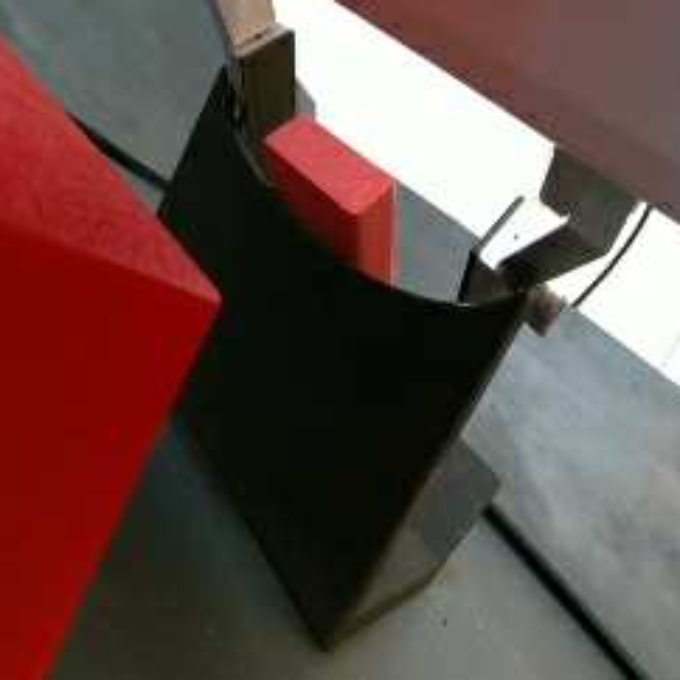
### The spot at <580, 647> or the spot at <122, 46>: which one is farther away from the camera?
the spot at <122, 46>

### I need to know which of the spot at <127, 88> and the spot at <285, 327> is farther from the camera.
the spot at <127, 88>

### Determine whether the spot at <450, 588> or the spot at <327, 493> is closer to the camera.
the spot at <327, 493>

### Along the viewing direction, how far away is the spot at <237, 436>, in inches? Roughly is fine. Don't use digits.
five inches

